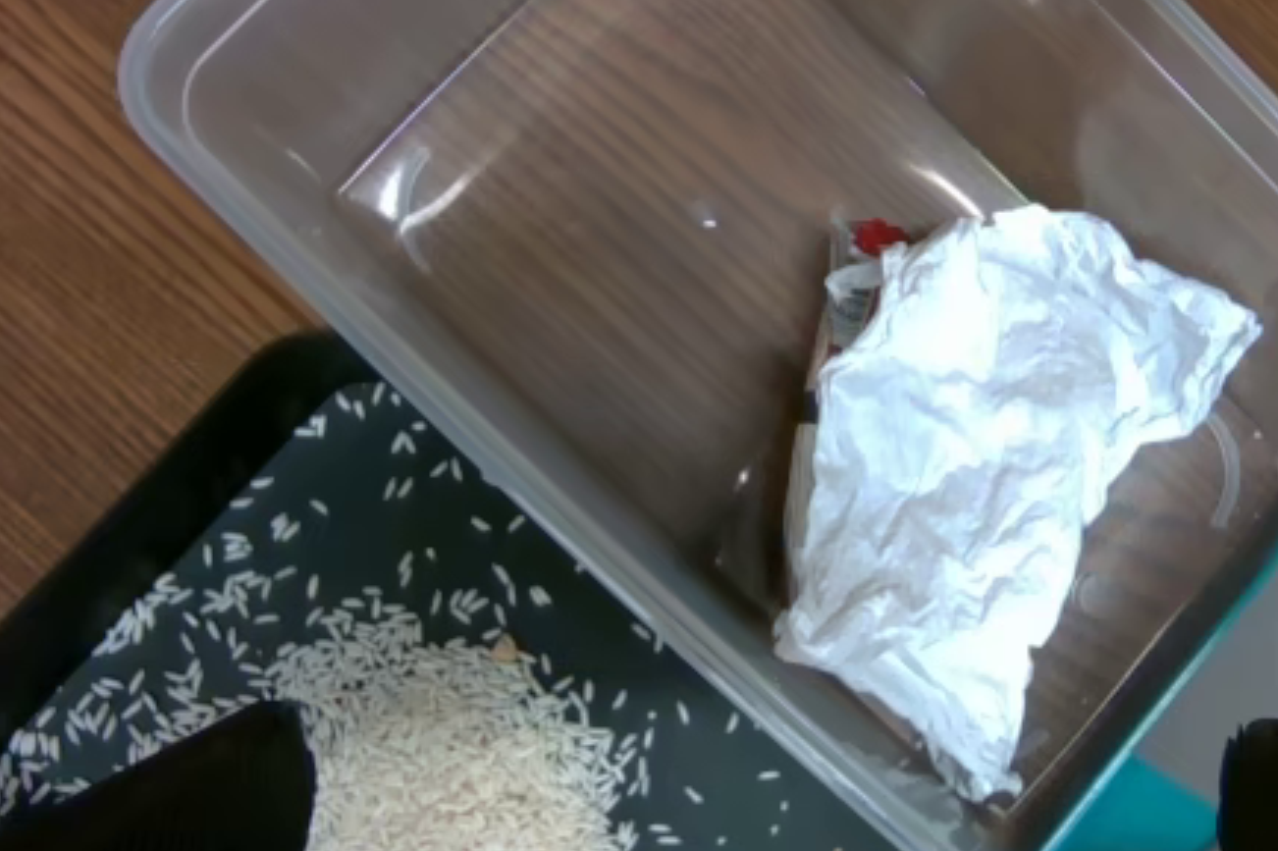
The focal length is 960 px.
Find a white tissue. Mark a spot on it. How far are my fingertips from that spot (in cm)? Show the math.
Where the fingertips would meet: pixel (761, 759), depth ≈ 9.5 cm
White tissue: pixel (1040, 357), depth ≈ 27.5 cm
Ahead = object depth − fingertip depth = 27.5 − 9.5 = 18.0 cm
Right of the fingertips ≈ 7.9 cm
Down from the fingertips ≈ -5.2 cm
Straight-line distance = √(ahead² + right² + down²) = √(18.0² + 7.9² + (-5.2)²) = 20.3 cm
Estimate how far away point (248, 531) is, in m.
0.279
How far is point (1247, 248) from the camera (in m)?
0.269
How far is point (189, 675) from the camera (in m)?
0.274
